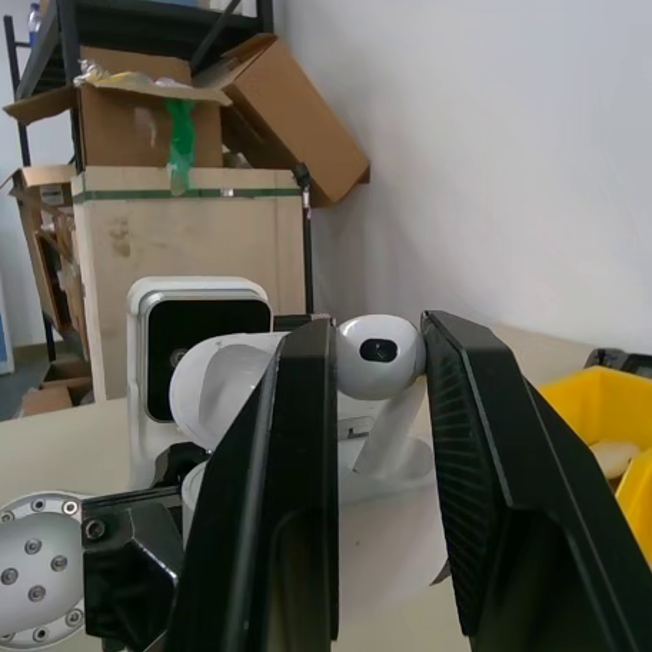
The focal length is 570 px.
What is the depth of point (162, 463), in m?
0.19
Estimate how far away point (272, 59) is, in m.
1.00
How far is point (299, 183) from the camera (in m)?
1.07
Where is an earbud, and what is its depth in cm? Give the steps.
Pixel: (379, 348)
Opposite edges: (381, 315), (381, 399)
Size in pixels = 399 - 315 = 84 px
Real size ~ 1.5 cm
Distance from the camera = focal length * real size / size in pixels = 570 * 1.5 / 84 = 10.2 cm
